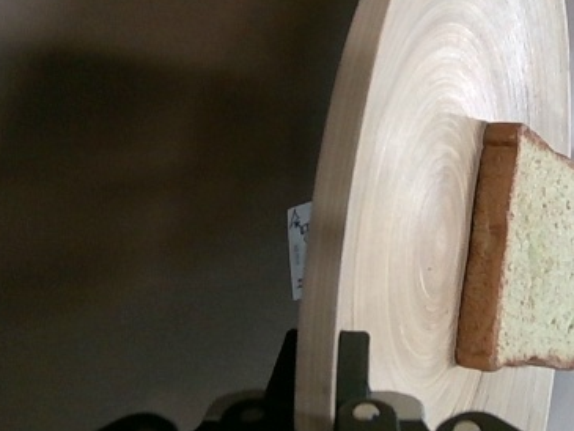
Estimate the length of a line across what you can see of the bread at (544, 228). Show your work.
Actual size ≈ 10.3 cm
Endpoints: (527, 363), (555, 152)
Size in pixels = √((555 - 527)² + (363 - 152)²) = 213 px
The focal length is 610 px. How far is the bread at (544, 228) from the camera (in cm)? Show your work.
Depth = focal length · actual size / size in pixels = 610 · 10.3 / 213 = 29.5 cm
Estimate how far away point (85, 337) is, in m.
0.163
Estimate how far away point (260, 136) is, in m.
0.219
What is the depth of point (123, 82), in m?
0.162
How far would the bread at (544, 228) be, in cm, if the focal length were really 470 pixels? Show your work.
Depth = focal length · actual size / size in pixels = 470 · 10.3 / 213 = 22.7 cm
